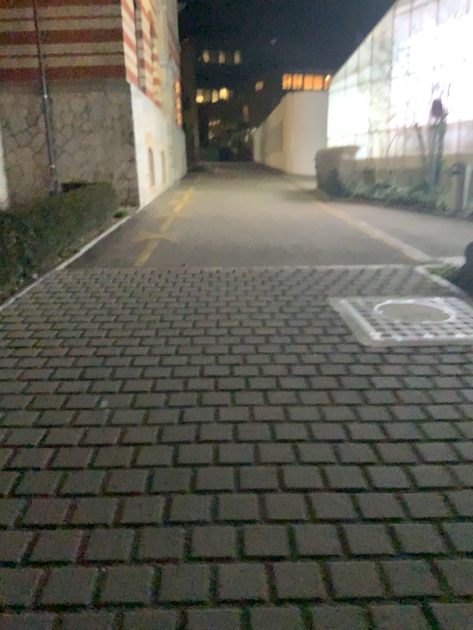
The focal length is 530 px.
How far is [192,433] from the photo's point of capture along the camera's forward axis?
9.14ft

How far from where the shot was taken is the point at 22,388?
3.28 metres

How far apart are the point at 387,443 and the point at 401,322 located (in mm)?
2012

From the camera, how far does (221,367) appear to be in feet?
11.9

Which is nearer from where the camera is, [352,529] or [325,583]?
[325,583]

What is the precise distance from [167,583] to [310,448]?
107 cm

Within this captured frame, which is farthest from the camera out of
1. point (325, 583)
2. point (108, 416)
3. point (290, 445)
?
point (108, 416)

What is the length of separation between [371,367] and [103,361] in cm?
186

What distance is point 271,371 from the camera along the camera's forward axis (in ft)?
11.7

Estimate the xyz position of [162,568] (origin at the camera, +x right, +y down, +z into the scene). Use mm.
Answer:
(-260, 929, 1884)

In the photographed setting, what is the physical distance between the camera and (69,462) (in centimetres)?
252

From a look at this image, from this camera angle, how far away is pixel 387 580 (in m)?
1.84

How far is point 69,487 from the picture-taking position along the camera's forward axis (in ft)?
7.66

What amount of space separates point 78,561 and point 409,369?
2.47 metres

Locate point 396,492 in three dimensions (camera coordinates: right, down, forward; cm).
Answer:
(70, 81, 231)

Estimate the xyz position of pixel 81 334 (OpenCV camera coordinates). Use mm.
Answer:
(-1227, 212, 4207)

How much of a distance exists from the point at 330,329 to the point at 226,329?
0.85m

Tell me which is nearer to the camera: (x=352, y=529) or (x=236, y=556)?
(x=236, y=556)

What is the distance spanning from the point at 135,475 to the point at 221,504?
45 centimetres

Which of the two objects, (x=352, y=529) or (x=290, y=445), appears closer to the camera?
(x=352, y=529)

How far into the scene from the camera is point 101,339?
4.10 m

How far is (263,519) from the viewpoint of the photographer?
2.14 metres

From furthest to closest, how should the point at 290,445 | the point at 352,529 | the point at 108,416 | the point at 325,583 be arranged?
the point at 108,416 > the point at 290,445 > the point at 352,529 > the point at 325,583
